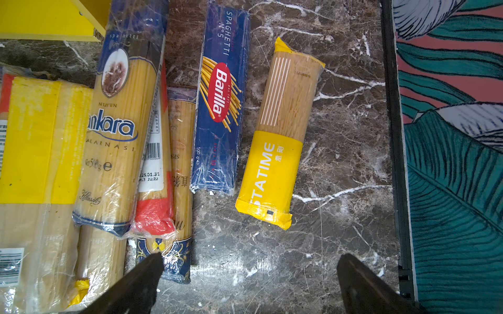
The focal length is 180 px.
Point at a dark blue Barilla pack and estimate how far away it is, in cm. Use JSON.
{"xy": [224, 60], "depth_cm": 25.9}
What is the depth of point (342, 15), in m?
0.328
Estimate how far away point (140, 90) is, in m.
0.208
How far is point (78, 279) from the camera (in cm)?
23.4
